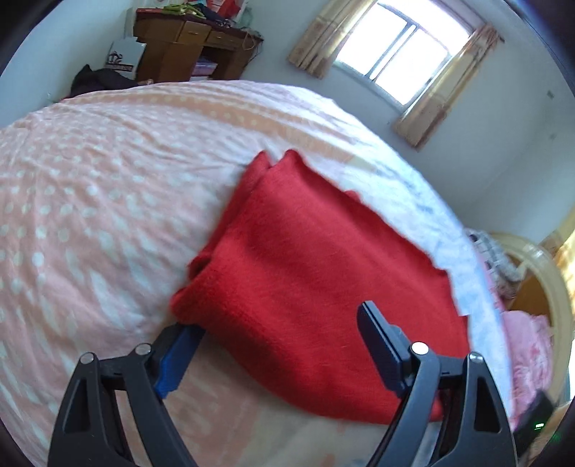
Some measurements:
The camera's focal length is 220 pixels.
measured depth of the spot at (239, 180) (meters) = 0.188
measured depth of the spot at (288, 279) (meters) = 0.139
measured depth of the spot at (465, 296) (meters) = 0.369
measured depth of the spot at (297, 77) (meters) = 1.610
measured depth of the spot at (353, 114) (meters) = 1.687
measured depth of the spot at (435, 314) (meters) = 0.214
